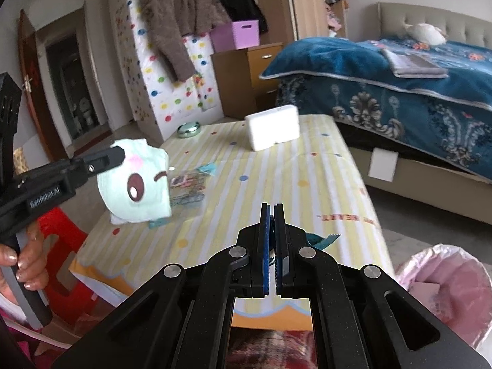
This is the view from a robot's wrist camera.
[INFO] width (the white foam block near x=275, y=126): 2.7 in
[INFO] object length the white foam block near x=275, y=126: 4.1 in
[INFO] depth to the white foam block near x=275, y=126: 15.5 in
